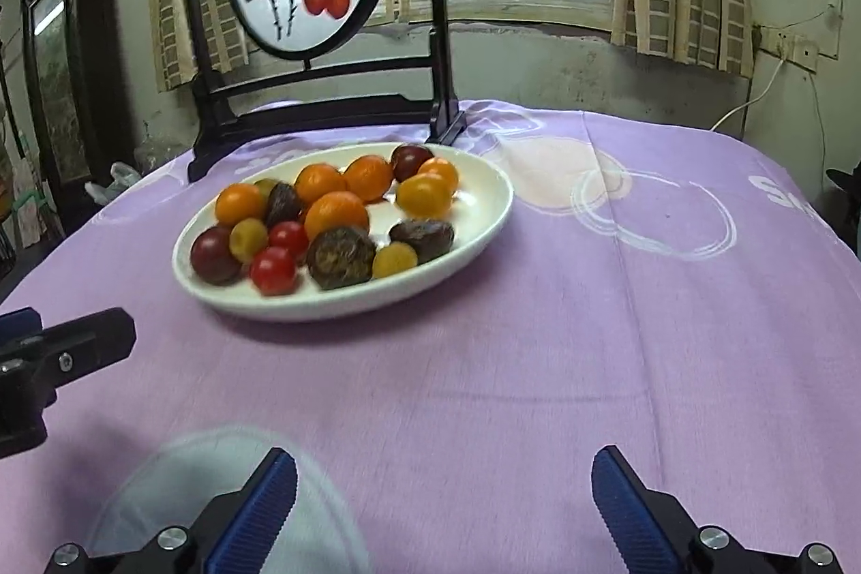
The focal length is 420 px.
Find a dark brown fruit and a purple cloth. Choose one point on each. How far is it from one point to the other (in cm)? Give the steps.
Dark brown fruit: at (342, 254), depth ≈ 23.6 cm
Purple cloth: at (665, 303), depth ≈ 23.1 cm
Gap in the image plane ≈ 19.6 cm
Depth gap = 23.6 - 23.1 = 0.5 cm
Total distance = √(gap in the image plane² + depth gap²) = √(19.6² + 0.5²) = 19.6 cm
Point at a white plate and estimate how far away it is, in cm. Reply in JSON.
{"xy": [482, 202], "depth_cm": 31.0}
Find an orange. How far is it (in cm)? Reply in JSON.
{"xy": [339, 208], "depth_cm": 25.5}
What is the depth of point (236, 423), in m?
0.191
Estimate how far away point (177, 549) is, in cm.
6.3
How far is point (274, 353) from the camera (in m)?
0.225
